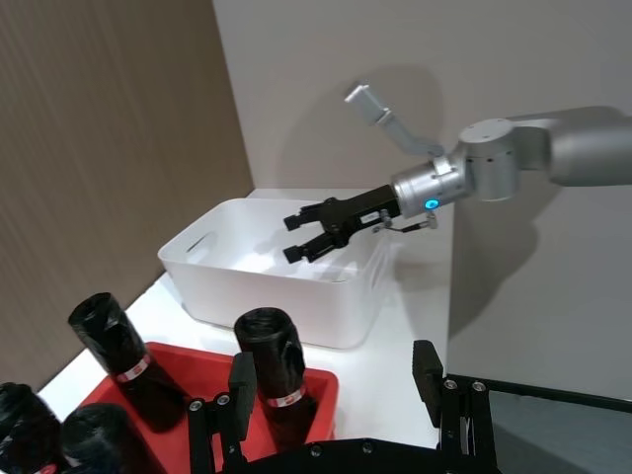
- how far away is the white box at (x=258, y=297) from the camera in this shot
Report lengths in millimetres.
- 484 mm
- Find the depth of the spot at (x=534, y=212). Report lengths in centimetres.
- 87.5 cm
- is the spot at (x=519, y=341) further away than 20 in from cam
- Yes
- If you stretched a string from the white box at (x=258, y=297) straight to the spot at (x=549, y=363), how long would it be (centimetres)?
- 96.1 cm
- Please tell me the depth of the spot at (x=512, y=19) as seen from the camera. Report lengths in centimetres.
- 68.8 cm
